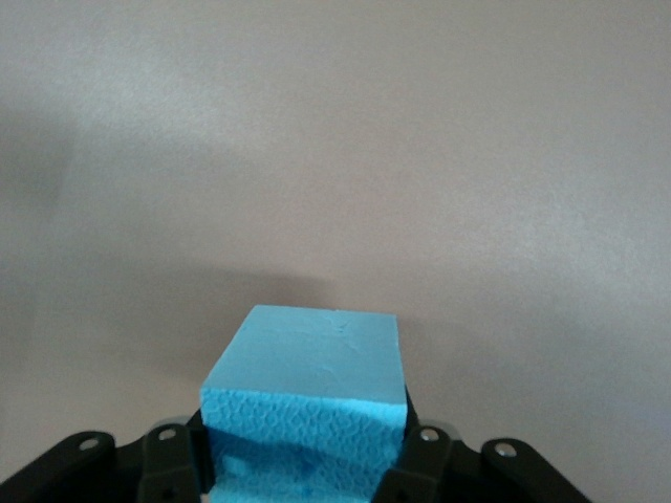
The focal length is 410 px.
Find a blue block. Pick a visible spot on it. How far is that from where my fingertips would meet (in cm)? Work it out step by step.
Where the fingertips would meet: at (313, 409), depth ~ 16.4 cm
Blue block: at (304, 406), depth ~ 11.2 cm
Ahead = object depth - fingertip depth = 11.2 - 16.4 = -5.2 cm
Right of the fingertips ~ 0.1 cm
Down from the fingertips ~ -2.1 cm
Total distance = sqrt(ahead**2 + right**2 + down**2) = sqrt((-5.2)**2 + 0.1**2 + (-2.1)**2) = 5.6 cm
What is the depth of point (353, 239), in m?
0.229
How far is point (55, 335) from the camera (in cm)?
23.9
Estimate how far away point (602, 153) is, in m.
0.220
